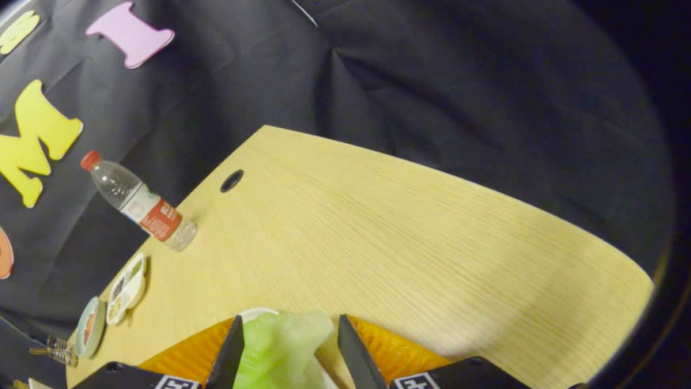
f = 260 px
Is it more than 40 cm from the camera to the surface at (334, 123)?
Yep
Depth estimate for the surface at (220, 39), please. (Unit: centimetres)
55.1
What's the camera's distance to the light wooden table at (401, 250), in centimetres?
17.0
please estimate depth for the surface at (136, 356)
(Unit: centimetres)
18.4
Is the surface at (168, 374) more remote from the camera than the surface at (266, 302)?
Nope
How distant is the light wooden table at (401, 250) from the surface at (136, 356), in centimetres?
38.1
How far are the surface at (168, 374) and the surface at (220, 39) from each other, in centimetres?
84.0
